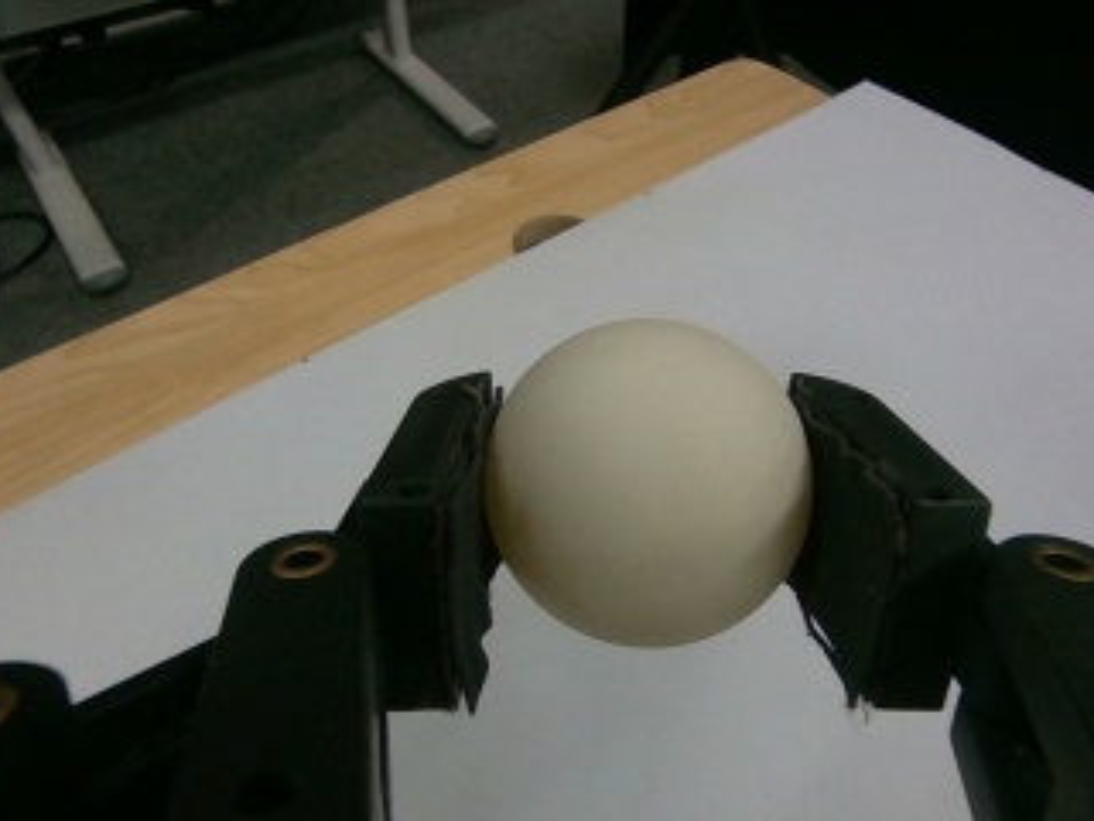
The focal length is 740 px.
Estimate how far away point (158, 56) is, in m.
1.67
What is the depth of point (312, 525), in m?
0.27
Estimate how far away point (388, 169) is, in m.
1.45
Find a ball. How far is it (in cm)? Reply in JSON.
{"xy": [623, 555], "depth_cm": 8.2}
